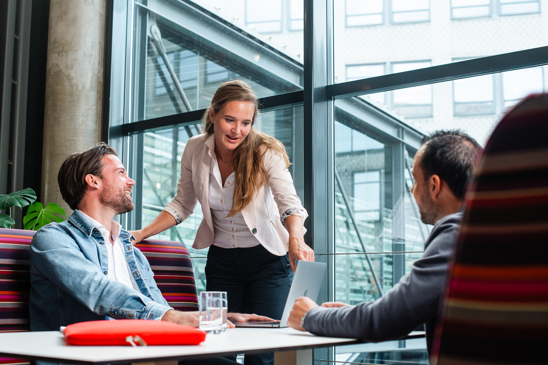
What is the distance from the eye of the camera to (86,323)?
1020 mm

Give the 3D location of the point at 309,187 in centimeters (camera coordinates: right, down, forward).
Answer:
(21, 3, 295)

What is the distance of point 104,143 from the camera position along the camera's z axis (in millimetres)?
1989

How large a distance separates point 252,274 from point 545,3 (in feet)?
6.74

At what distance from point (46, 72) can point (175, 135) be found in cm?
119

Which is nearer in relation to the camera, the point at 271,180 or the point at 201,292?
the point at 201,292

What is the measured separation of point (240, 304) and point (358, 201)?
1.16 m

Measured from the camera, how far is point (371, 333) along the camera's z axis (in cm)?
102

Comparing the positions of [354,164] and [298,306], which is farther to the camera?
[354,164]

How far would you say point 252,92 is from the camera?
2227 millimetres

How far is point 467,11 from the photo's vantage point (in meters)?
2.78

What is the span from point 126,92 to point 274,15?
146cm

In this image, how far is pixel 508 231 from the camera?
0.43m

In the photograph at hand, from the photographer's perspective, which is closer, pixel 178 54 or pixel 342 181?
pixel 342 181

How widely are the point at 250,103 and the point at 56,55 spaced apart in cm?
240

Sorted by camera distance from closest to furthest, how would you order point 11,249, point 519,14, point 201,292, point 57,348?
point 57,348 < point 201,292 < point 11,249 < point 519,14

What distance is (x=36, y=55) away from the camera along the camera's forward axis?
13.1 feet

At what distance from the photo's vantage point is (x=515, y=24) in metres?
2.62

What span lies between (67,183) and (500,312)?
5.76ft

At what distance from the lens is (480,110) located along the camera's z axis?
269cm

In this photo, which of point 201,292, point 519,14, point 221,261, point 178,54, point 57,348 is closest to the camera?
point 57,348

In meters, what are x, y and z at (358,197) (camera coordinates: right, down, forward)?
(0.52, 0.09, 2.99)

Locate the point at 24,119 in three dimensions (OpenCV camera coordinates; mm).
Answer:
(-1970, -497, 3885)
